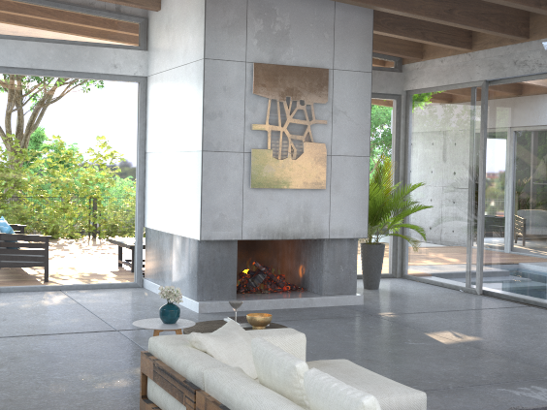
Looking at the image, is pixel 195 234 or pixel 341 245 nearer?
pixel 195 234

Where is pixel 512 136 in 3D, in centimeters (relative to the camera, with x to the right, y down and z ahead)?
(294, -85, 1052)

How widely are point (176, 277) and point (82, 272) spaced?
151 centimetres

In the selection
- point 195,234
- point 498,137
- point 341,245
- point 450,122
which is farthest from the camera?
point 450,122

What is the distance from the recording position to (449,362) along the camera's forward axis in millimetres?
6980

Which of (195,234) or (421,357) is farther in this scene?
(195,234)

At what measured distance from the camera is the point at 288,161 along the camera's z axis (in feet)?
30.9

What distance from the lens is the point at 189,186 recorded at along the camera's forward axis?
9392mm

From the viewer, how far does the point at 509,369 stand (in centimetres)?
674

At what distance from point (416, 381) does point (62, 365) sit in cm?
266

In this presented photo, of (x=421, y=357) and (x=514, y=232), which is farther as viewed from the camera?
(x=514, y=232)

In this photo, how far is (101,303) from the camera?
9595mm

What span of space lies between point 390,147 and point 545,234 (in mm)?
3144

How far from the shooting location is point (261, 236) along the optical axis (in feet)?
30.7

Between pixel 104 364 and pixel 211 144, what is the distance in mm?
3139

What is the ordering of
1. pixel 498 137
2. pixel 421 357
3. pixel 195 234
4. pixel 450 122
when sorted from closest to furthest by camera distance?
pixel 421 357 → pixel 195 234 → pixel 498 137 → pixel 450 122

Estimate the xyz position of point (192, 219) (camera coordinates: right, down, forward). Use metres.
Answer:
(-0.87, 0.16, 9.29)

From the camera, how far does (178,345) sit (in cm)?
486

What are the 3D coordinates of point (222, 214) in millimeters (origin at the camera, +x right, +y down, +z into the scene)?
(-541, 103, 9163)

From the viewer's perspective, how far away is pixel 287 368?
3.85 metres

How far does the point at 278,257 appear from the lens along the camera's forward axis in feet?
35.9

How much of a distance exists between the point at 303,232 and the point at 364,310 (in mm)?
1099

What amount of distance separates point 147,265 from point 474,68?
192 inches
